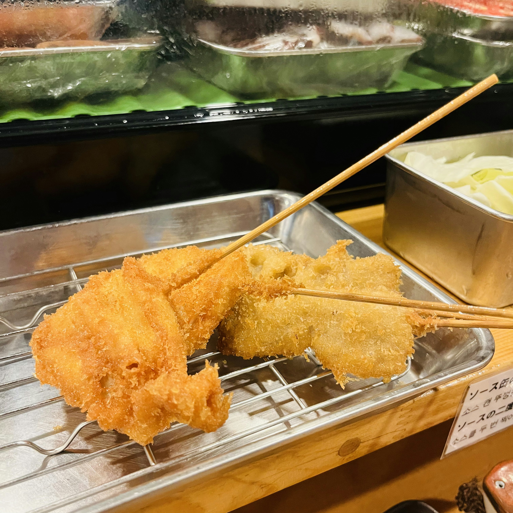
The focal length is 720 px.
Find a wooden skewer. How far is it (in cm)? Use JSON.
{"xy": [365, 162], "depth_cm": 30.1}
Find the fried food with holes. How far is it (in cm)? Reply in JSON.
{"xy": [324, 317], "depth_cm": 30.4}
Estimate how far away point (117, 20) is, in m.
0.349
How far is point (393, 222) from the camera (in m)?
0.393
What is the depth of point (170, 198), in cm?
41.2
